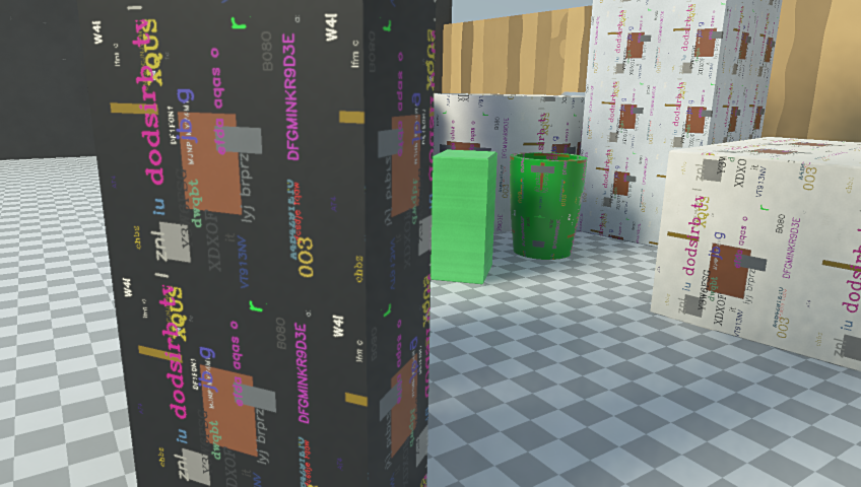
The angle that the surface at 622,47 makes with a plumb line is 0°.
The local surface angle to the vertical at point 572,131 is 1°.
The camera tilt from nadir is 75°.
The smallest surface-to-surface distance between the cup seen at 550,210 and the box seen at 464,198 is 3 cm.
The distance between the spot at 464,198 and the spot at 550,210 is 8 cm.
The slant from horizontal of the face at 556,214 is 85°.
